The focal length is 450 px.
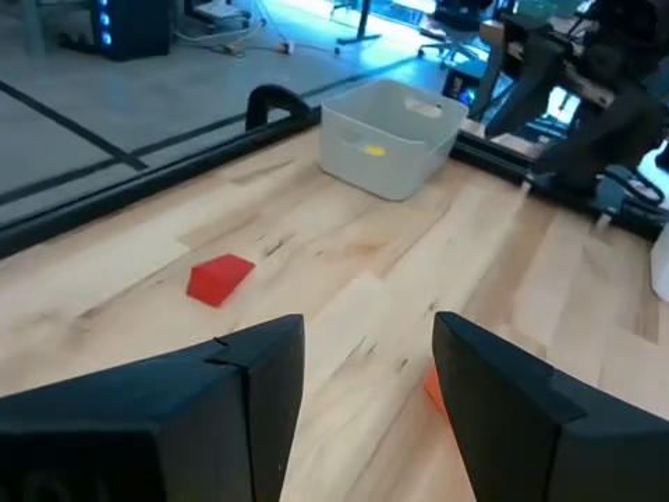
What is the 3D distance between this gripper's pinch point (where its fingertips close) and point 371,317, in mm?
279

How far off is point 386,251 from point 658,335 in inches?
10.75

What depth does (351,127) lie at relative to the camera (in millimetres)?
519

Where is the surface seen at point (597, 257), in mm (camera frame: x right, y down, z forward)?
(306, 7, 527)

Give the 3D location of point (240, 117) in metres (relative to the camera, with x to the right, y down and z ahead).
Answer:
(-0.567, -0.800, 2.710)

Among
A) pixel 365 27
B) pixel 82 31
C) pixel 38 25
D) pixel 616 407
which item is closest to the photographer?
pixel 616 407

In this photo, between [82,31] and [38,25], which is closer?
[38,25]

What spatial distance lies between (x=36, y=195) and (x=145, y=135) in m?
0.698

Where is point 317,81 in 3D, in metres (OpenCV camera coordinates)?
(-0.135, -1.290, 3.447)

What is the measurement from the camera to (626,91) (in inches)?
11.73

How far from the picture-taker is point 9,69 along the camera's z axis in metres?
2.735

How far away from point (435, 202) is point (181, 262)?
31.6 cm

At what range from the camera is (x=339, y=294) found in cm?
40.1

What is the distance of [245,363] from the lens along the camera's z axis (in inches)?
2.92

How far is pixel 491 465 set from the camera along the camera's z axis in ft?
0.252

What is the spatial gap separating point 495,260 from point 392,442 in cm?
26.0

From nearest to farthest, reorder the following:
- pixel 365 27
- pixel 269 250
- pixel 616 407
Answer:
1. pixel 616 407
2. pixel 269 250
3. pixel 365 27

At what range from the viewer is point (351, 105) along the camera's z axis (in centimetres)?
61.1

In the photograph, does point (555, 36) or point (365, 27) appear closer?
point (555, 36)

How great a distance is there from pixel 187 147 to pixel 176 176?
1.966 meters

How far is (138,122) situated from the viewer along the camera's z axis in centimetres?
245.4

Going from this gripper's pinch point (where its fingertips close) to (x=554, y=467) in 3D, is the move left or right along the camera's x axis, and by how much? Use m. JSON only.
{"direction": "right", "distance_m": 0.021}

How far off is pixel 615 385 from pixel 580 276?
147mm

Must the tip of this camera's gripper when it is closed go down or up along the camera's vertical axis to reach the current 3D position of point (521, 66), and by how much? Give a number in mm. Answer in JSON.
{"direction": "up", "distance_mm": 162}

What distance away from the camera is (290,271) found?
41.5 centimetres

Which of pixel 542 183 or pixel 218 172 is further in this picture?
pixel 542 183

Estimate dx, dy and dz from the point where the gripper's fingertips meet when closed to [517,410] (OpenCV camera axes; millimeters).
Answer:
(19, 4, -42)
